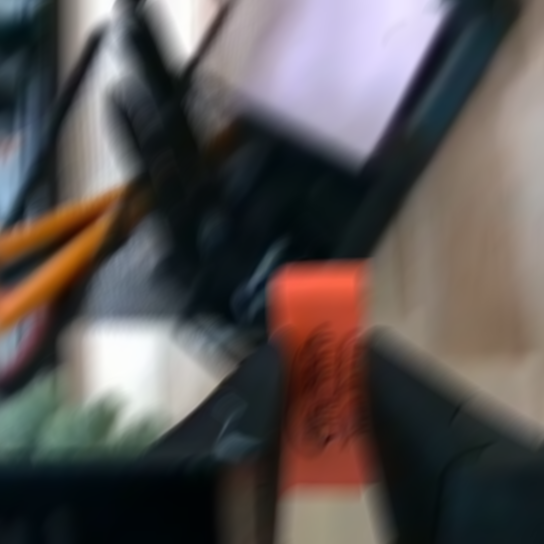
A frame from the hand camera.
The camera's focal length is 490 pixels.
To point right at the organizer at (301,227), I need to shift 0.005 m left and 0.001 m up.
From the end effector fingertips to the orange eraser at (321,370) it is 0.011 m.
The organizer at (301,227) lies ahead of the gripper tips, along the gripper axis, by 0.118 m.
